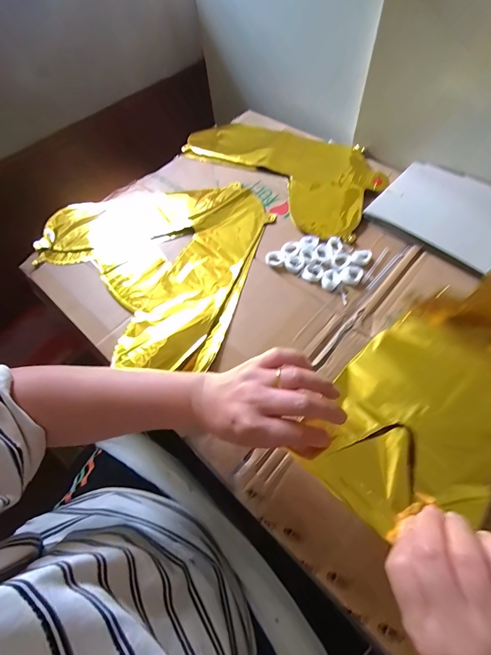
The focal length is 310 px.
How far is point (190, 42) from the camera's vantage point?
97.8 centimetres

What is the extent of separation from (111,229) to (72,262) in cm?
8.5

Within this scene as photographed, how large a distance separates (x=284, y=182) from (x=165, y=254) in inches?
10.14

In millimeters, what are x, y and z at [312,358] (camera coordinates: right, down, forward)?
(85, 39, 389)

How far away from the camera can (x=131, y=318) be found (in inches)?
16.97

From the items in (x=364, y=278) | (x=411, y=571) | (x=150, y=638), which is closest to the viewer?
(x=411, y=571)

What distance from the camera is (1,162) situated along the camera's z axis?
2.485 feet

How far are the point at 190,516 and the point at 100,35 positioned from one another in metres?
0.87

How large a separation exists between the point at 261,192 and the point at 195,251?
180 millimetres

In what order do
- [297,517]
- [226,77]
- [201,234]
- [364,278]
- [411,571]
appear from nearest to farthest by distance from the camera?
[411,571], [297,517], [364,278], [201,234], [226,77]

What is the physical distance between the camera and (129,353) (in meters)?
0.40

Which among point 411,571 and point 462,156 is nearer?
point 411,571

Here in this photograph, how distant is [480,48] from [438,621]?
0.69m

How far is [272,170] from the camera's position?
1.931ft

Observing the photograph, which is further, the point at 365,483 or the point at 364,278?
the point at 364,278

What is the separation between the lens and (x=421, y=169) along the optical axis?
1.722ft

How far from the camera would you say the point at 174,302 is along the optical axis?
0.44m

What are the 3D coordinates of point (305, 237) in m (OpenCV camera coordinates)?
(0.093, -0.140, 0.481)

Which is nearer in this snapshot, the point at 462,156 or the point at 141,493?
the point at 141,493

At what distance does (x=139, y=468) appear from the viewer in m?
0.50

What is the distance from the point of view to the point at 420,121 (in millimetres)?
532

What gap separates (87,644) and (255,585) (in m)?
0.28

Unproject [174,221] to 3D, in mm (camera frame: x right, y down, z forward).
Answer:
(-117, -176, 511)
